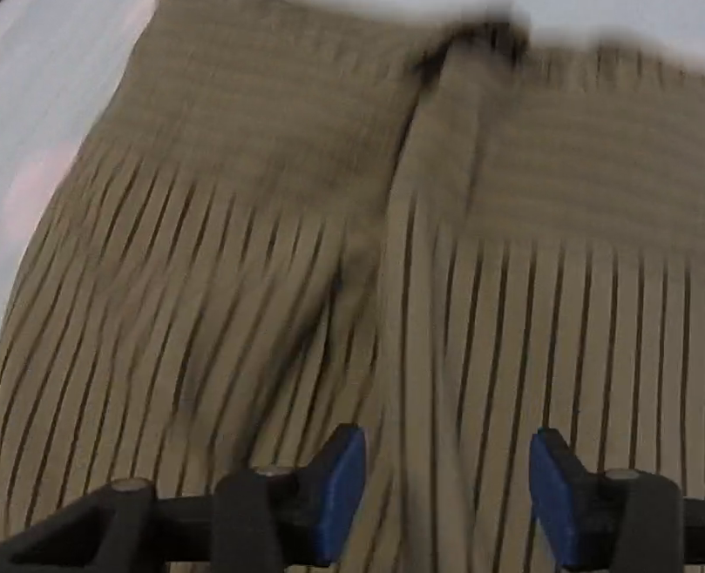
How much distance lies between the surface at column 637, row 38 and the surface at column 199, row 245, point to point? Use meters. I get 0.222 meters.
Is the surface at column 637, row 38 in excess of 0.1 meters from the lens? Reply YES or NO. YES.
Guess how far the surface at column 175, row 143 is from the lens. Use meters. Close to 0.286 meters.
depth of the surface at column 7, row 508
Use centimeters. Approximately 22.7 centimeters.
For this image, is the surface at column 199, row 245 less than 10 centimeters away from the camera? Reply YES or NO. NO.
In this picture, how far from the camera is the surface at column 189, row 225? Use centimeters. The depth is 27.0 centimeters.
